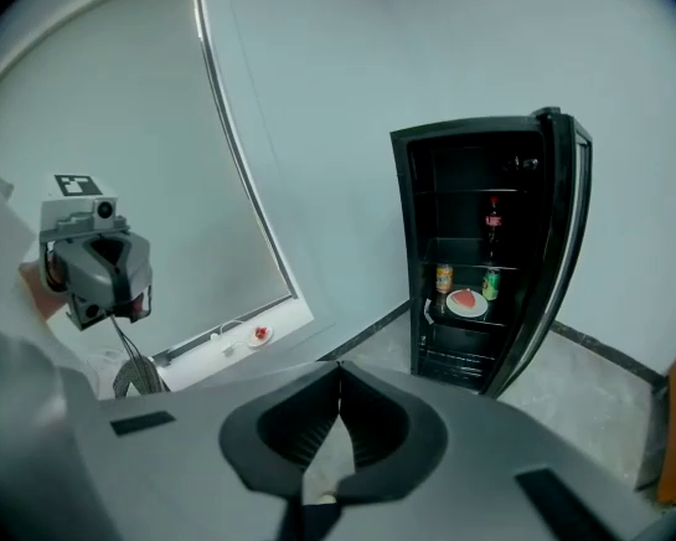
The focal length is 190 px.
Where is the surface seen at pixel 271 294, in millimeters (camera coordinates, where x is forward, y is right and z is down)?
(971, -359, 129)

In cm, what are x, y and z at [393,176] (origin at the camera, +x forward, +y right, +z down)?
(88.3, 28.3, -48.2)

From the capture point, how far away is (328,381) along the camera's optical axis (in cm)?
9.1

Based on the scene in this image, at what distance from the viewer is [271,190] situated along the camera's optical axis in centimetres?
64.7

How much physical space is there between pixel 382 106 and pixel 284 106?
0.476 metres

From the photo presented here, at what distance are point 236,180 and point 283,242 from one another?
35.2 cm

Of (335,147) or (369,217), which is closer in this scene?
(335,147)

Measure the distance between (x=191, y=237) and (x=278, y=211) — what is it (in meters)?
0.421

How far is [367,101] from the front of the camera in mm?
685

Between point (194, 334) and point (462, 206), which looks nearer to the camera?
point (462, 206)

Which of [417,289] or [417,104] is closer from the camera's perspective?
[417,289]

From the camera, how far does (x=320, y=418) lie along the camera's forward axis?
0.280ft

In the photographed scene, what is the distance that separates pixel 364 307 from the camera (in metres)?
1.062

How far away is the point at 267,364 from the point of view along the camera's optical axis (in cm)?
85.0

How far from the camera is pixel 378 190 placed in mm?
868

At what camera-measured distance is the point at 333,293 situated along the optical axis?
92.1cm

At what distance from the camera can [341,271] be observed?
0.907 metres

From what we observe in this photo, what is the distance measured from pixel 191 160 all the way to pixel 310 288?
75.6 cm

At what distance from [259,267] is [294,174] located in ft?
1.550

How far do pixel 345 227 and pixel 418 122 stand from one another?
2.451 ft

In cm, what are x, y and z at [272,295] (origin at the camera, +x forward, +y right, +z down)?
(97.6, -35.4, 13.6)

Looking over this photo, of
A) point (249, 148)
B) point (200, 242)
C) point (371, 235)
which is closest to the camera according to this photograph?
point (249, 148)

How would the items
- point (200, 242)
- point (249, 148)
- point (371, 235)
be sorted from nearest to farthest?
point (249, 148) < point (200, 242) < point (371, 235)
